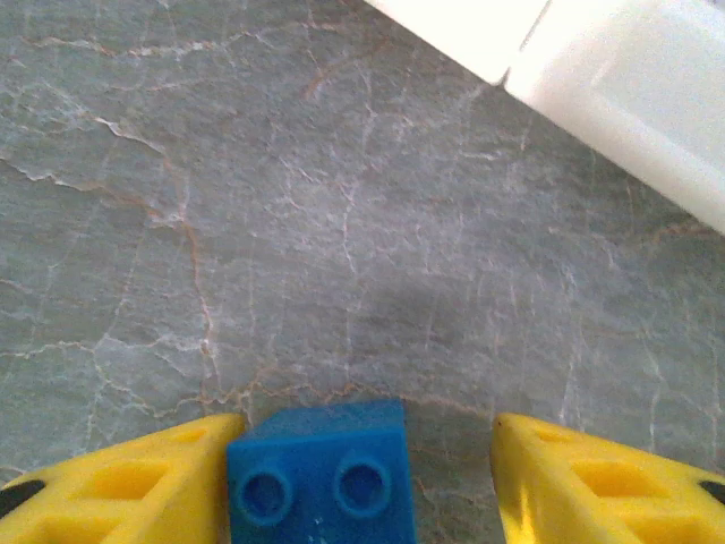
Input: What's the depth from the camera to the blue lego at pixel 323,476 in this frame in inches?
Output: 2.9 inches
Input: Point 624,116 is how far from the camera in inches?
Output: 3.4 inches
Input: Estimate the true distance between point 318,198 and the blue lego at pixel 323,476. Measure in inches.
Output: 2.9 inches
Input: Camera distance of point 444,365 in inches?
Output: 4.5 inches
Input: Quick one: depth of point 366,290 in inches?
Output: 4.6 inches
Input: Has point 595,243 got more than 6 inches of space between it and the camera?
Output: no
